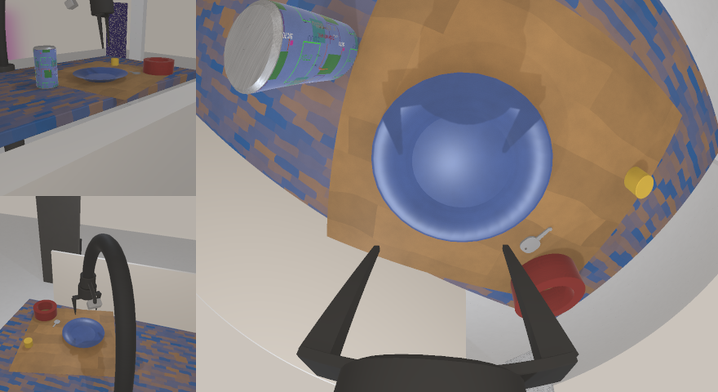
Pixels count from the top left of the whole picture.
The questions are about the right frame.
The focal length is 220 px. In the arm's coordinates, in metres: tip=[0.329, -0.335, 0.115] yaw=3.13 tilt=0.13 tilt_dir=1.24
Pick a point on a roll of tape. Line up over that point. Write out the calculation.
Roll of tape: at (552, 276)
Where the gripper would land: (447, 184)
Offset right in the image ≈ 0.139 m
Offset up in the image ≈ -0.116 m
Image right, in the arm's axes = (cos(yaw), sin(yaw)) = (cos(3.13), sin(3.13)) = (-1.000, 0.012)
Image up, in the arm's axes = (-sin(yaw), cos(yaw)) = (-0.012, -1.000)
Move = offset right × image right + offset up × image up = 0.139 × (-1.000, 0.012) + (-0.116) × (-0.012, -1.000) = (-0.138, 0.118) m
New position = tip + move = (0.329, -0.335) + (-0.138, 0.118) = (0.191, -0.217) m
Distance to move = √((-0.138)² + 0.118²) = 0.182 m
Lined up before moving (within 0.02 m)? 0.182 ≥ 0.02, so no
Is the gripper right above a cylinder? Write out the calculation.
Cylinder: at (639, 182)
Where the gripper would land: (447, 184)
Offset right in the image ≈ 0.239 m
Offset up in the image ≈ 0.021 m
Image right, in the arm's axes = (cos(yaw), sin(yaw)) = (cos(3.13), sin(3.13)) = (-1.000, 0.012)
Image up, in the arm's axes = (-sin(yaw), cos(yaw)) = (-0.012, -1.000)
Move = offset right × image right + offset up × image up = 0.239 × (-1.000, 0.012) + 0.021 × (-0.012, -1.000) = (-0.239, -0.018) m
New position = tip + move = (0.329, -0.335) + (-0.239, -0.018) = (0.090, -0.353) m
Distance to move = √((-0.239)² + (-0.018)²) = 0.240 m
Lined up (within 0.02 m)? 0.240 ≥ 0.02, so no
